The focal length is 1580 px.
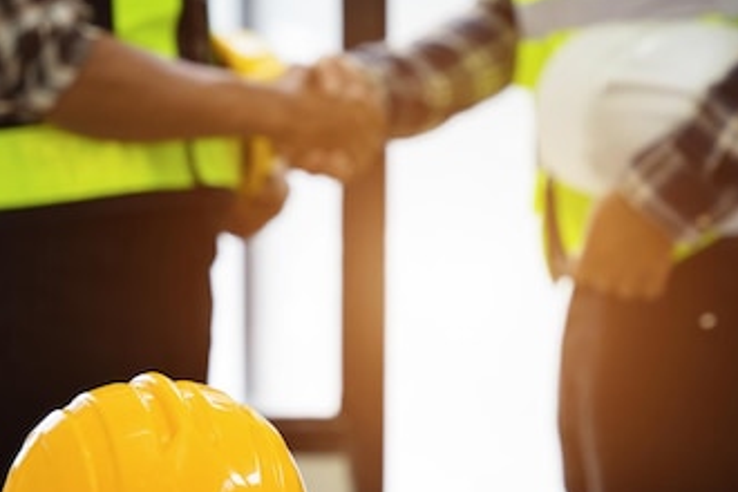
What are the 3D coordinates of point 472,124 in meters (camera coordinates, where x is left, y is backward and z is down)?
(-0.18, -2.79, -0.22)

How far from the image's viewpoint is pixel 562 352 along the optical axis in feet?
6.45

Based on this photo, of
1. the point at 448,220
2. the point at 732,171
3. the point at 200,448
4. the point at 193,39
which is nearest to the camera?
the point at 200,448

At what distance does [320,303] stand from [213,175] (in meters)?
0.76

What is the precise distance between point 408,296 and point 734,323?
104 centimetres

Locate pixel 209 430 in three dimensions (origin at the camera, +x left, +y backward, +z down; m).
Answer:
(0.12, -1.16, 0.13)

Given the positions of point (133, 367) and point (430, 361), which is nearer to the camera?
point (133, 367)

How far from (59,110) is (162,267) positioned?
232 millimetres

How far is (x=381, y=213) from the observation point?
2.69m

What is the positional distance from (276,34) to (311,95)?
2.00ft

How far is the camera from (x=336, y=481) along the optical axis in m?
2.72

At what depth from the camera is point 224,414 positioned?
119cm

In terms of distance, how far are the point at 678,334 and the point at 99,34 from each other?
77 centimetres

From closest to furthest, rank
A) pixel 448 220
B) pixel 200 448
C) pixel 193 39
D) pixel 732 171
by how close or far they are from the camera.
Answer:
pixel 200 448 < pixel 732 171 < pixel 193 39 < pixel 448 220

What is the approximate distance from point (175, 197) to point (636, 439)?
65 cm

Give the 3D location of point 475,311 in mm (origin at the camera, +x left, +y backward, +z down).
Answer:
(-188, -2799, 117)

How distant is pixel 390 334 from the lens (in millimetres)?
2784

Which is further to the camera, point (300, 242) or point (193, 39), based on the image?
point (300, 242)

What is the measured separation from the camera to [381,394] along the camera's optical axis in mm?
2703

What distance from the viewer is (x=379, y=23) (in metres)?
2.67

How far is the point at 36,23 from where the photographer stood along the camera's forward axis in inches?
72.3

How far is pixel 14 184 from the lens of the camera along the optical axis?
193 cm

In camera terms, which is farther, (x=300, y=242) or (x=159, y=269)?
(x=300, y=242)
